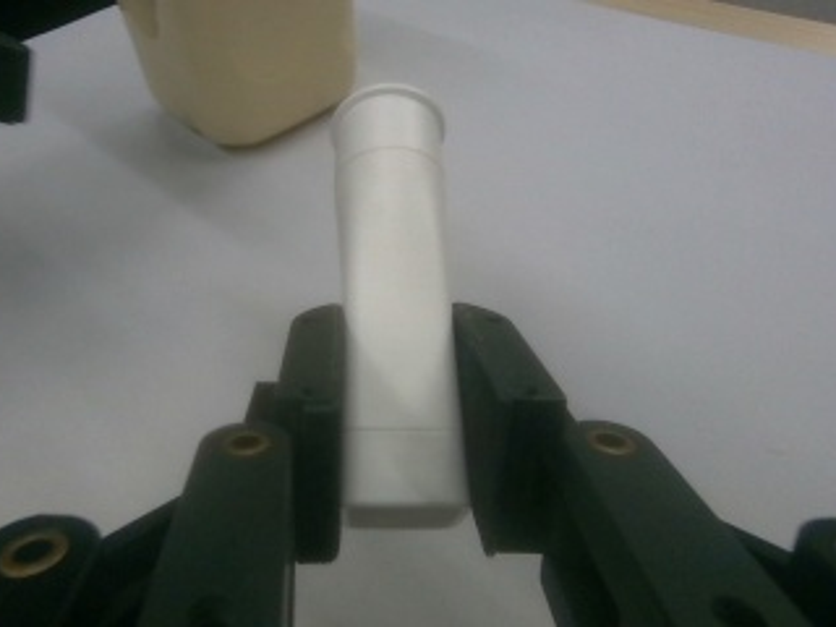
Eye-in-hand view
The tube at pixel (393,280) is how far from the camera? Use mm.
85 millimeters.

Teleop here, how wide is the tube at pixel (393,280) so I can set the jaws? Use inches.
0.6 inches.

